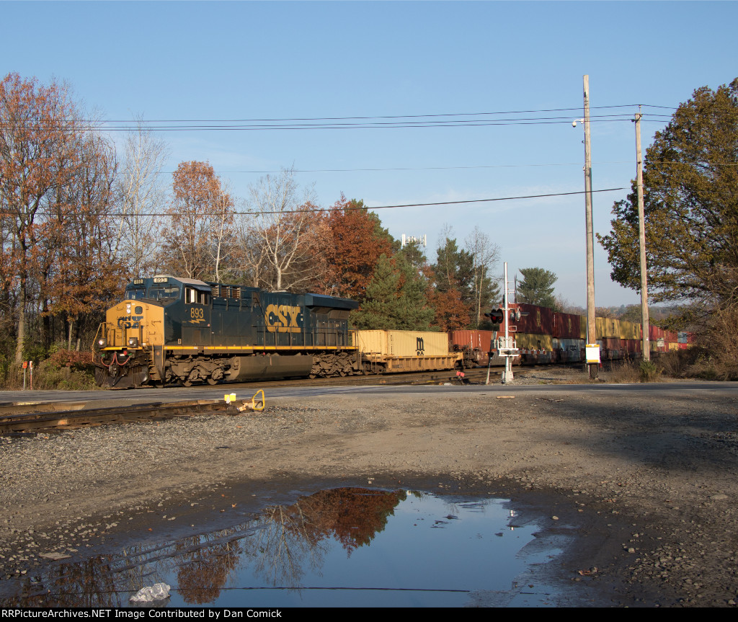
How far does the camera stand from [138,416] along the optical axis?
12.1 metres

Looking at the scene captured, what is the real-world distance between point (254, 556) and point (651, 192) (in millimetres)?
29120

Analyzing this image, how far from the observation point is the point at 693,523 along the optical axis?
5.29 metres

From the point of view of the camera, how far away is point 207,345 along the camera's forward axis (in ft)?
73.7

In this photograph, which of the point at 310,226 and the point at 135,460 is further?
the point at 310,226

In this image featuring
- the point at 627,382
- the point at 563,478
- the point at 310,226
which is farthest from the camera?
the point at 310,226

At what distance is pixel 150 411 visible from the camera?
12.4 meters

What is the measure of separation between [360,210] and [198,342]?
1282 inches

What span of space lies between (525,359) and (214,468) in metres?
31.5

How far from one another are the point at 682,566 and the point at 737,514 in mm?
1670

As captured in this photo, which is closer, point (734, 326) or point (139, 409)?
point (139, 409)

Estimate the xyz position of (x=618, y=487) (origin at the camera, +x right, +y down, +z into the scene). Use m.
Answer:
(2.84, 2.01, 6.69)

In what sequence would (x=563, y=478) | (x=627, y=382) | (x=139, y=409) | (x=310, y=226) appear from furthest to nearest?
(x=310, y=226), (x=627, y=382), (x=139, y=409), (x=563, y=478)

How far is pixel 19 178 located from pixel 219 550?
90.9ft

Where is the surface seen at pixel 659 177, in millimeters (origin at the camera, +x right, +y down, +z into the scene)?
(13884, -6382, 28156)

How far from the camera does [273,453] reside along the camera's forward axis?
8922mm

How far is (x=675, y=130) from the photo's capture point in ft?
92.7

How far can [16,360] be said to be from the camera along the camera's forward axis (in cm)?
2573

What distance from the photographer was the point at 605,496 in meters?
6.35

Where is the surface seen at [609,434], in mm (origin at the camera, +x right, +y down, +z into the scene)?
(4028, 2078, 9859)

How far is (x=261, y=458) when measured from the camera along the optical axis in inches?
338

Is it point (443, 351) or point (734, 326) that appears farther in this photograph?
point (443, 351)

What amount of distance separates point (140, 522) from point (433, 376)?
80.1 ft
